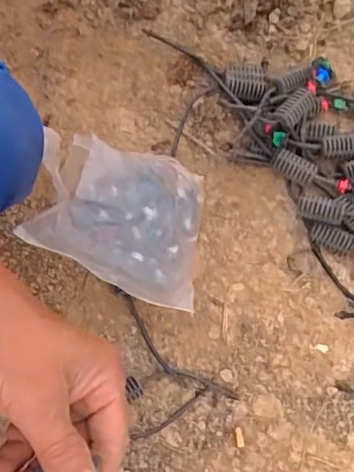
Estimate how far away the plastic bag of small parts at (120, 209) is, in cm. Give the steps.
Endpoints: (13, 231), (192, 287)
True size ≈ 22.6 cm
Size in the image = √((192 - 13)² + (287 - 231)²) = 188 px
Focal length ≈ 550 px
Distance = focal length × true size / size in the image = 550 × 22.6 / 188 = 66.1 cm
